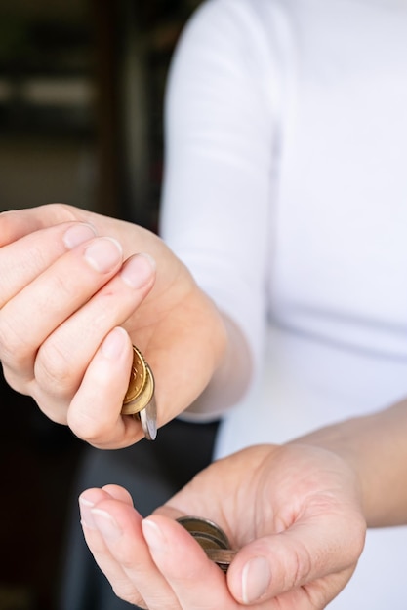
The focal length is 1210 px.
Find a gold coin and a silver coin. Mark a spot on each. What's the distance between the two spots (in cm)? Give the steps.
Gold coin: at (136, 377), depth ≈ 38.5 cm
Silver coin: at (210, 540), depth ≈ 39.0 cm
Difference across the image ≈ 5.8 cm
Depth difference = 39.0 - 38.5 = 0.5 cm
Total distance = √(difference across the image² + depth difference²) = √(5.8² + 0.5²) = 5.8 cm
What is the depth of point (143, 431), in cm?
39.9
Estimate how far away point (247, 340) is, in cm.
50.7
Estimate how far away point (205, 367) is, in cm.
42.8
